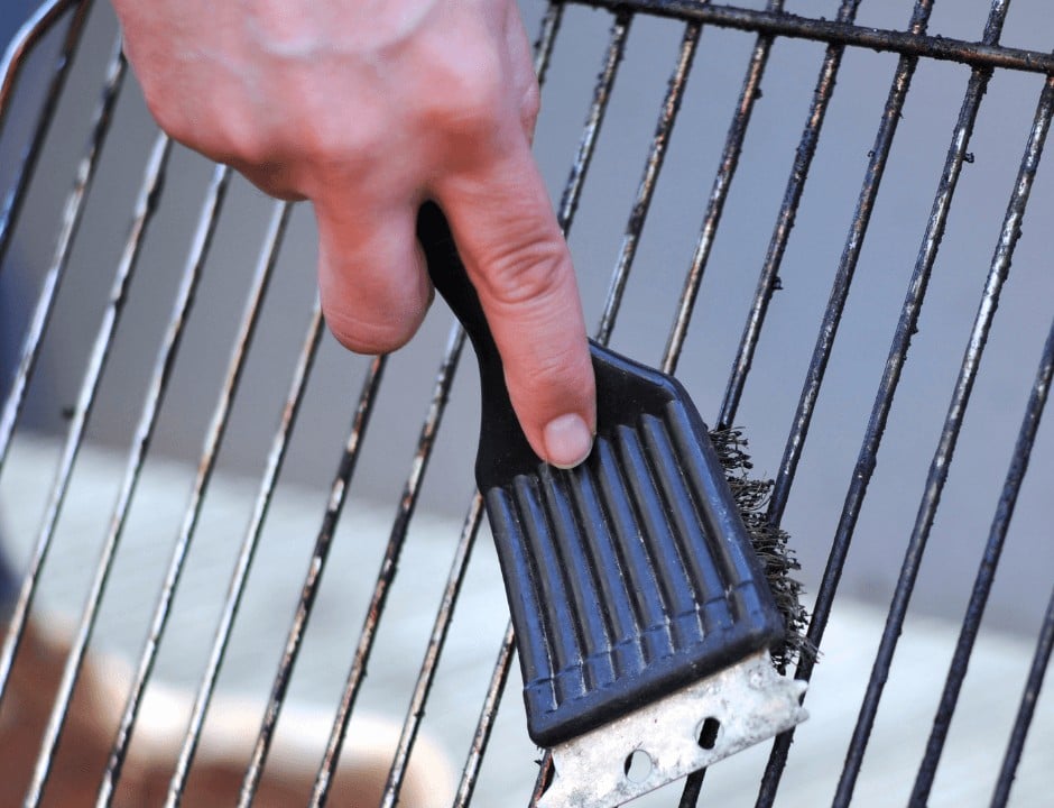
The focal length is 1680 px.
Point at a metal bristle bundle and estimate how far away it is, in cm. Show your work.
Location: (766, 544)
Edges: (728, 430), (804, 657)
Size in pixels = √((804 − 728)² + (657 − 430)²) = 239 px
Real size ≈ 5.9 cm
Depth = focal length × real size ÷ size in pixels = 1680 × 5.9 ÷ 239 = 41.5 cm
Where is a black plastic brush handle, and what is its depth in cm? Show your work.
Location: (611, 535)
Edges: (436, 208), (674, 688)
Size in pixels = √((674 − 436)² + (688 − 208)²) = 536 px
Real size ≈ 12.9 cm
Depth = focal length × real size ÷ size in pixels = 1680 × 12.9 ÷ 536 = 40.4 cm
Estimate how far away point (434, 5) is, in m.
0.345
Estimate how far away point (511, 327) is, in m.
0.383
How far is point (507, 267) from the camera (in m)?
0.375
